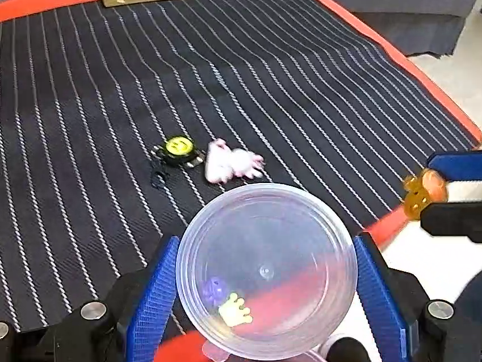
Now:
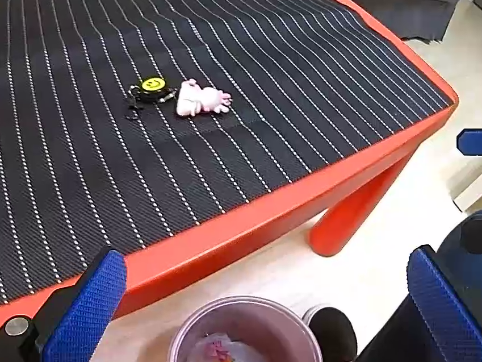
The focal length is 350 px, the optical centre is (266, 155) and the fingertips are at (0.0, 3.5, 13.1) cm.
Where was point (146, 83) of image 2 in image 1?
[171, 144]
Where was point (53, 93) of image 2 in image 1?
[68, 152]
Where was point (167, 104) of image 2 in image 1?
[195, 170]
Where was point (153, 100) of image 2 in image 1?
[179, 164]
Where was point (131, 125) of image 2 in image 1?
[158, 194]
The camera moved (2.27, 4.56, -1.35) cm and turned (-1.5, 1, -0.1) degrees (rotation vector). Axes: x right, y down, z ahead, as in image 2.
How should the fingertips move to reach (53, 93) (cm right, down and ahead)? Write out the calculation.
Match in image 1: (68, 152)
Lens distortion: too large to triangulate
Estimated depth: about 26.1 cm
Right of the camera: about -18.6 cm
Down from the camera: about -5.5 cm
Offset = (right, down, depth) - fingertips = (-18.6, -5.5, 26.1) - (0.0, 3.5, 13.1) = (-18.6, -9.0, 13.0) cm
If I closed now, would that point be between the fingertips? no
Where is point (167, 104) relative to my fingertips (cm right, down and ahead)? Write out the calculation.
Match in image 1: (195, 170)
Lens distortion: small
Without the rotation = (195, 170) rotated by (1.5, -1, 0.1) degrees = (189, 161)
Disparity in y = 161 - 104 = 57 px
Pixels from centre = 161 - 155 = 6 px
Depth = (focal length * move down - pixels from centre * move ahead) / disparity = (350 * 4.56 - 6 * (-1.35)) / 57 = (1596 - (-8.1)) / 57 = 1604.1 / 57 = 28.1 cm
Right of the camera: about -8.3 cm
Down from the camera: about -4.3 cm
Offset = (right, down, depth) - fingertips = (-8.3, -4.3, 28.1) - (0.0, 3.5, 13.1) = (-8.3, -7.8, 15.0) cm
If I closed now, would that point be between the fingertips? no
